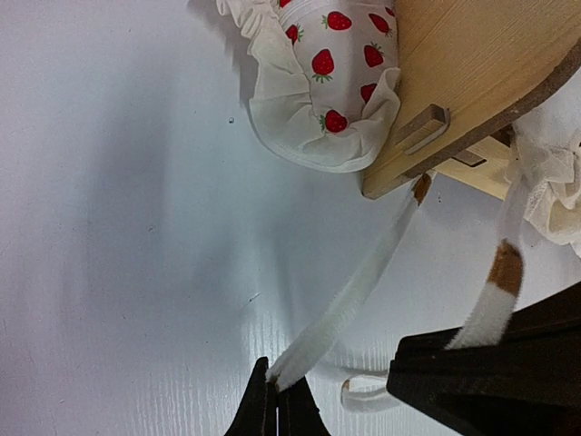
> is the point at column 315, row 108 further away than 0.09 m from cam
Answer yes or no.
yes
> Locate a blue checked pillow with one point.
can't see any blue checked pillow
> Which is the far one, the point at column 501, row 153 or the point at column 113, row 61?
point at column 113, row 61
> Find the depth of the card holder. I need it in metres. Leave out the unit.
not in the image
